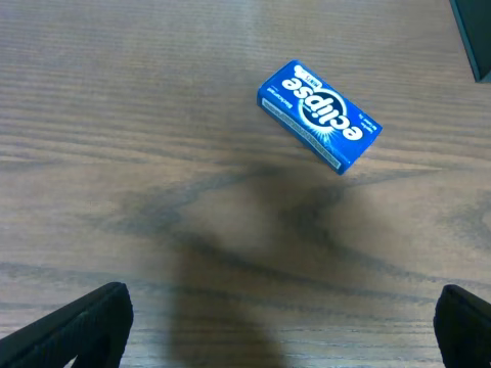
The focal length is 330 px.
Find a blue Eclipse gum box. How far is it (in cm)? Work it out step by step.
Pixel: (315, 112)
Endpoints: (272, 75), (362, 152)
Size in the image = sqrt((362 - 272)**2 + (152 - 75)**2) = 118 px
True size ~ 7.6 cm
Distance from the camera = focal length * true size / size in the image = 330 * 7.6 / 118 = 21.3 cm
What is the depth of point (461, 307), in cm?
8.1
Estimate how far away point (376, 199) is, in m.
0.217
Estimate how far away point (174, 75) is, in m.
0.239
